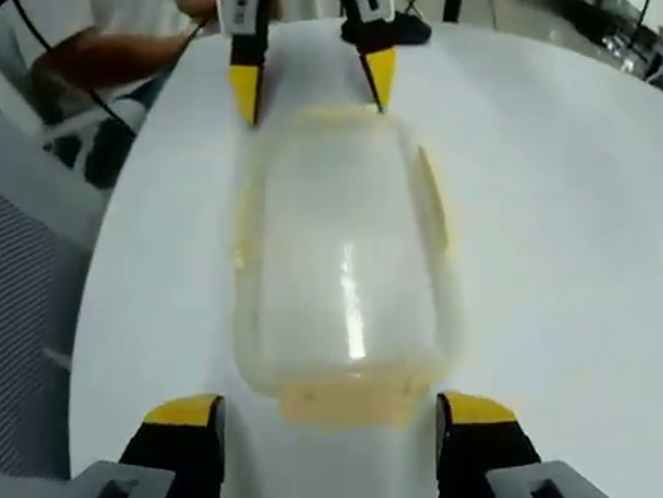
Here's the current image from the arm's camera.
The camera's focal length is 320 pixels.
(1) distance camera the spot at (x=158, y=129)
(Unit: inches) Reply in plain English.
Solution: The distance from the camera to the spot at (x=158, y=129) is 9 in.
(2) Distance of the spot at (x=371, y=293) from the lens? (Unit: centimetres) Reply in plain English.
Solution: The depth of the spot at (x=371, y=293) is 16 cm.
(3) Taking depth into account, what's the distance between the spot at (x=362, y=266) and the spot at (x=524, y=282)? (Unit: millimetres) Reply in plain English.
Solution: The vector from the spot at (x=362, y=266) to the spot at (x=524, y=282) has a length of 95 mm.
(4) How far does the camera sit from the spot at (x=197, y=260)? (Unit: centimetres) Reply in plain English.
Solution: Relative to the camera, the spot at (x=197, y=260) sits at a depth of 17 cm.
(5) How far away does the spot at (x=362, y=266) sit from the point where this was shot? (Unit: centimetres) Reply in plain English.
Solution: Looking through the camera, the spot at (x=362, y=266) is about 17 cm away.
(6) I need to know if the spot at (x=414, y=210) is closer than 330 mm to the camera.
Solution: yes
